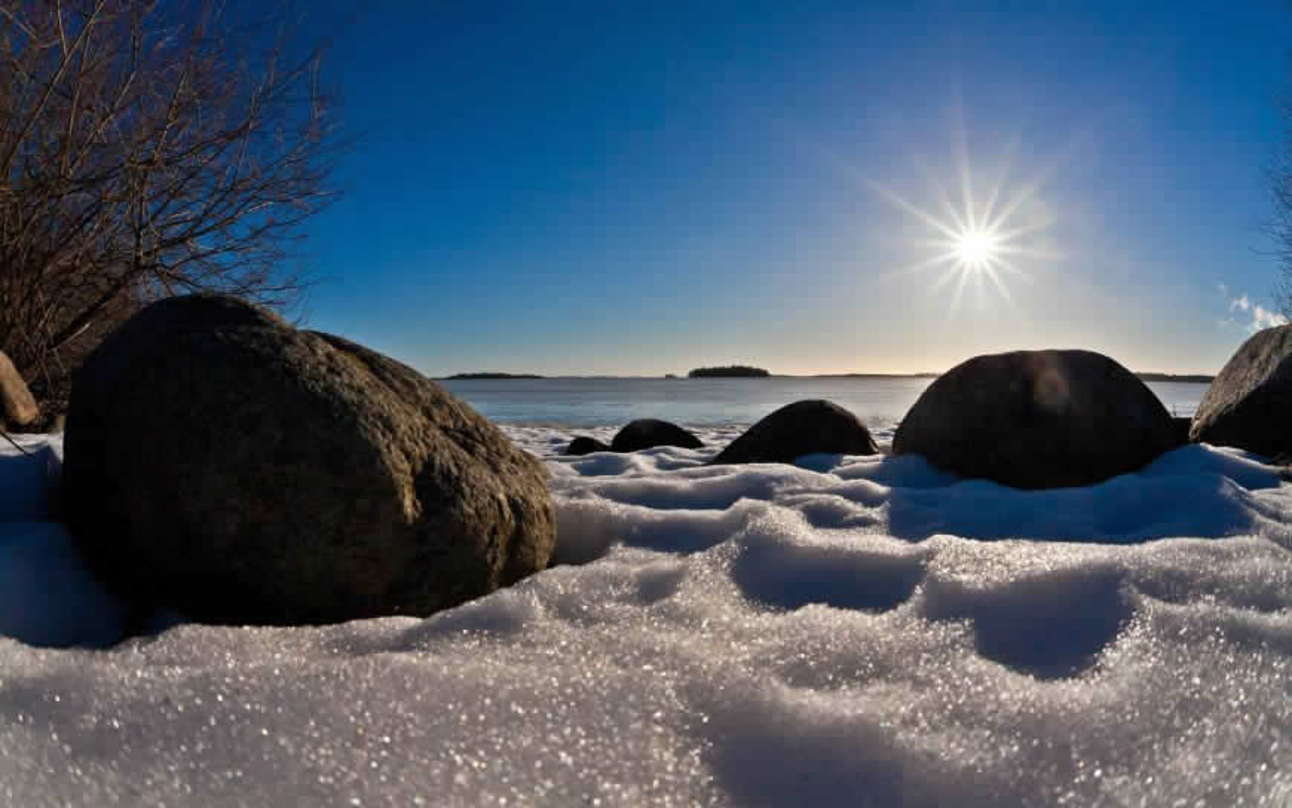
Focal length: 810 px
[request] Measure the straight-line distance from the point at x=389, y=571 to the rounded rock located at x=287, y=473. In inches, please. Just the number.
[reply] 10.8
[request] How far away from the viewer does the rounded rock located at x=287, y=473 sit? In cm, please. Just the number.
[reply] 157.5
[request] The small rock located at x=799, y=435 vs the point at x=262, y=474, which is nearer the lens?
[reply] point at x=262, y=474
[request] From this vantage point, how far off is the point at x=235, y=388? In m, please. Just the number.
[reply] 1.620
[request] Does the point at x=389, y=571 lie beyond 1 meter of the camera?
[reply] Yes
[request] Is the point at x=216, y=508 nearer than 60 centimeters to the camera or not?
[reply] No
